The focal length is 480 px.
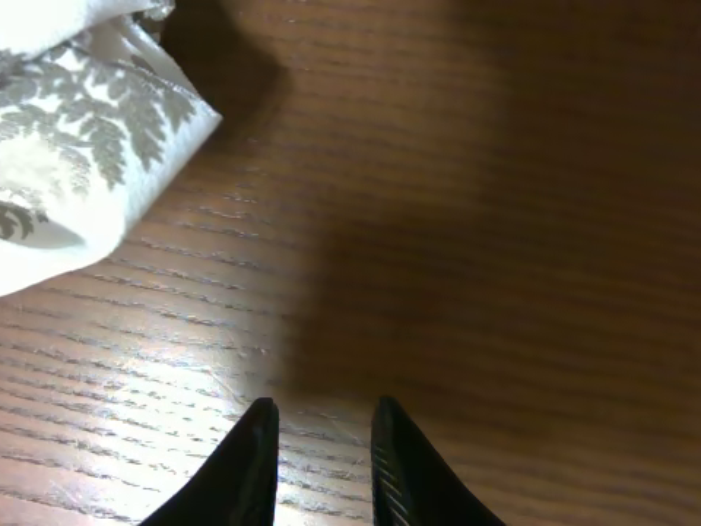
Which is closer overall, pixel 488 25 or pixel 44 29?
pixel 44 29

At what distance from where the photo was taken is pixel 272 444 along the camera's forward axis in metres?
0.09

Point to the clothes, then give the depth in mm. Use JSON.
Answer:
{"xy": [22, 146], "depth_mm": 84}

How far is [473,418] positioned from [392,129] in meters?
0.07

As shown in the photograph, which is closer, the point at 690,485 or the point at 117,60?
the point at 117,60

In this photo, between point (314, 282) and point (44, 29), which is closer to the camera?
point (44, 29)

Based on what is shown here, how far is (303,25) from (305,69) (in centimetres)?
1.0

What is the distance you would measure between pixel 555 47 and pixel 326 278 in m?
0.07

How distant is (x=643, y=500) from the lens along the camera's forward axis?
0.12m

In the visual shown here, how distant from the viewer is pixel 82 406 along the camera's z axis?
112 millimetres

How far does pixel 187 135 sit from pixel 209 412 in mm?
65

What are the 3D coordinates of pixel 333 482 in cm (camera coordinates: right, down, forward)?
(-0.4, 5.3, 11.5)

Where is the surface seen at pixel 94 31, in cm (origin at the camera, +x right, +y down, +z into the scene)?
(-4.9, -4.4, 8.6)

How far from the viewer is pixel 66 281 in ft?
0.36

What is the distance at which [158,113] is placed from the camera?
8.7 centimetres

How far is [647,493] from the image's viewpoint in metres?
0.12

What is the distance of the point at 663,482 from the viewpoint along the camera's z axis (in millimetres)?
118

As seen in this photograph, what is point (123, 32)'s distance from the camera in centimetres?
8.7
